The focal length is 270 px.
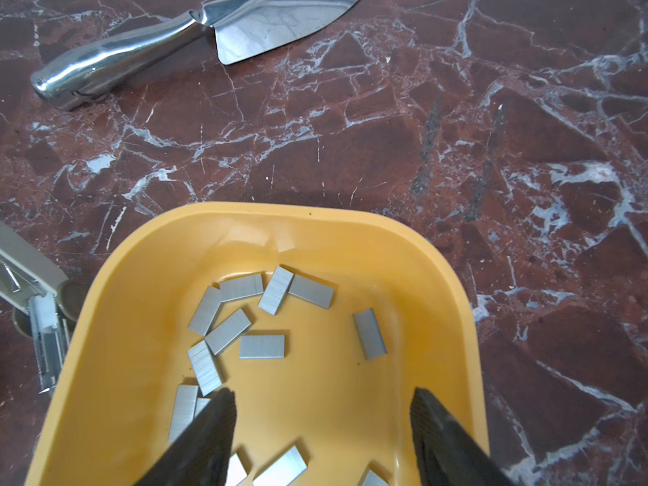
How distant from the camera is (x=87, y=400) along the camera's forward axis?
112mm

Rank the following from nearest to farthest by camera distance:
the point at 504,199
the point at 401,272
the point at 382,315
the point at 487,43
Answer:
the point at 401,272 → the point at 382,315 → the point at 504,199 → the point at 487,43

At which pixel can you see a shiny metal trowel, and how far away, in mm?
(176, 41), 221 mm

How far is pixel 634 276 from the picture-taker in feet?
0.619

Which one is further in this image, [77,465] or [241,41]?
[241,41]

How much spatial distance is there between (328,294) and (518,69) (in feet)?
0.820

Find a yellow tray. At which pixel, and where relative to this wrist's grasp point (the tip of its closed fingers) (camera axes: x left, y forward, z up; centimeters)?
(278, 211), offset (1.9, 3.5, 6.5)

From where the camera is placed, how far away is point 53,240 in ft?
0.631

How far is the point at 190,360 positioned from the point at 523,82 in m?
0.328

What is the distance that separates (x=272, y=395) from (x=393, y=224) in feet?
0.387

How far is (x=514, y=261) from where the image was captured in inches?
7.51

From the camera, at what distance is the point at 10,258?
0.449ft

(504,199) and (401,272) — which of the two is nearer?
(401,272)

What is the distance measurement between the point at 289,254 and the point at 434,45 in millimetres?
227

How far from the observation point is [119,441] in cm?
12.9

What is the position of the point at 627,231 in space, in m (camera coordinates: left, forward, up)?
(-0.217, 0.199, 0.008)

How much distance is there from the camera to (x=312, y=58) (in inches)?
9.66

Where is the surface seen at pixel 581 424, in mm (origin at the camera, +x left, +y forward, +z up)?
(-151, 161, -99)

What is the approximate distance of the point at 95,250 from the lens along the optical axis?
0.191 metres
